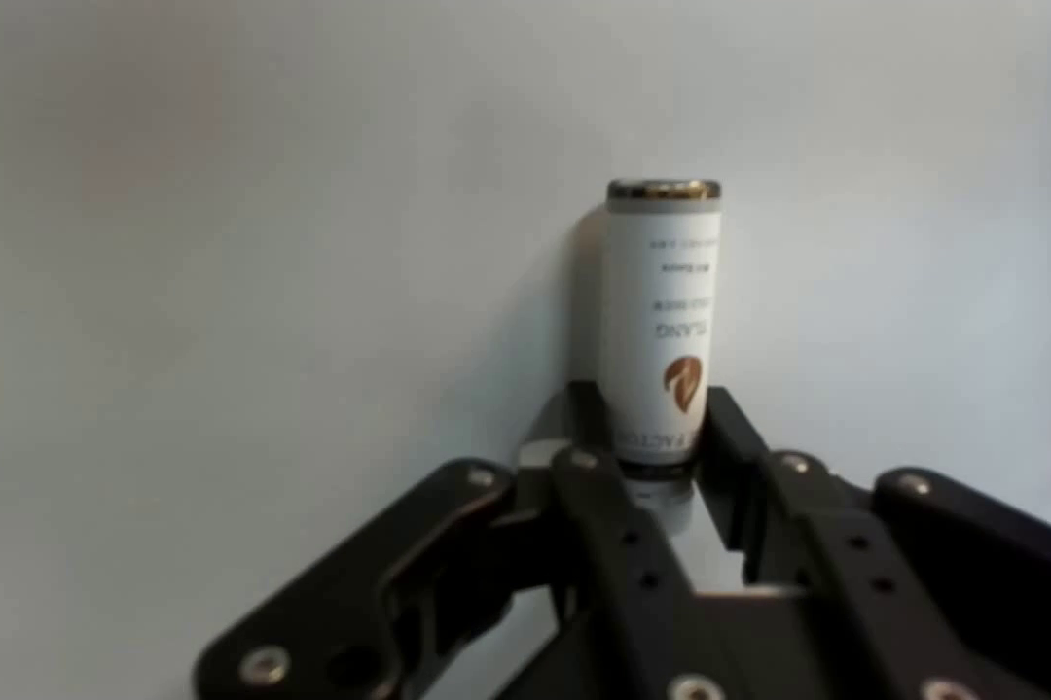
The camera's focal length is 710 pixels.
The width of the small white bottle is 23mm.
The longest visible dimension of the small white bottle is 59mm.
